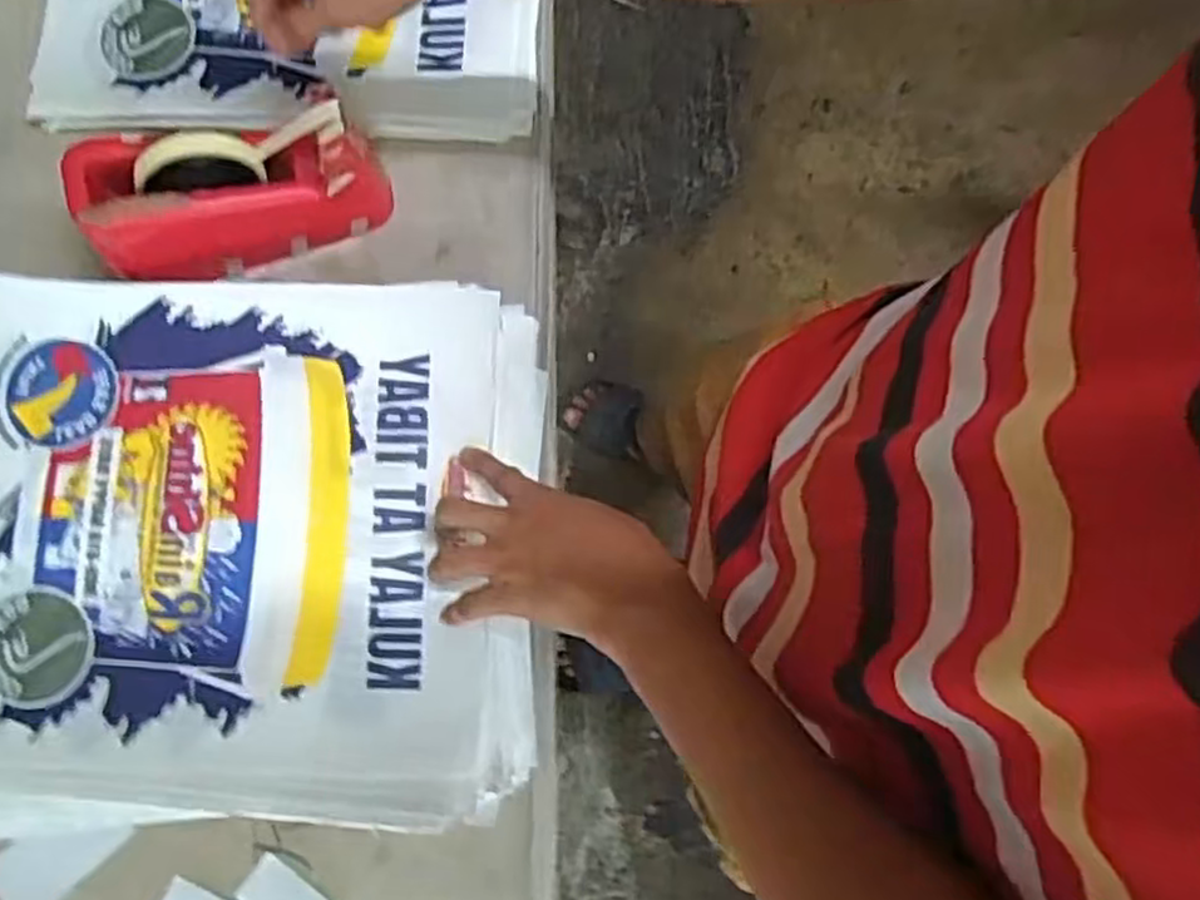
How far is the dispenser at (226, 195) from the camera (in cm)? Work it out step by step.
Endpoints: (75, 224), (378, 160)
Actual size ≈ 21.2 cm
Apparent size = √((378 − 75)² + (224 − 160)²) = 310 px
Focal length ≈ 880 px
Distance = focal length × actual size ÷ apparent size = 880 × 21.2 ÷ 310 = 60.2 cm
